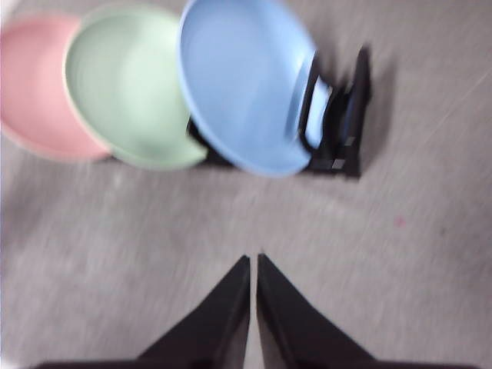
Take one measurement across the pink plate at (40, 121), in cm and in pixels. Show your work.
Real size ~ 17.2 cm
Opposite edges: (28, 19), (59, 159)
Size in the image = sqrt((59 - 28)**2 + (159 - 19)**2) = 143 px
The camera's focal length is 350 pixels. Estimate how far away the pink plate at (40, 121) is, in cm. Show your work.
Distance = focal length * real size / size in the image = 350 * 17.2 / 143 = 42.1 cm
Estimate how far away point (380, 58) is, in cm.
43.4
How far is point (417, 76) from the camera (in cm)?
40.6
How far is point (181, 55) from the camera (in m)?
0.303
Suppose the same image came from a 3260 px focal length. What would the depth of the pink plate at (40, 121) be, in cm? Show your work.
Distance = focal length * real size / size in the image = 3260 * 17.2 / 143 = 392.1 cm
